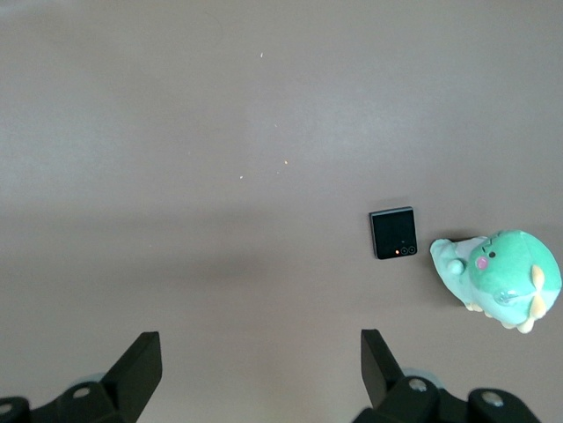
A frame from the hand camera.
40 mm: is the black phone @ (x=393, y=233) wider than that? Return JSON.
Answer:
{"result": true}
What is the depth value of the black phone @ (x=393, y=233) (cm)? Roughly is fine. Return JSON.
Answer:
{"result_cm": 58}
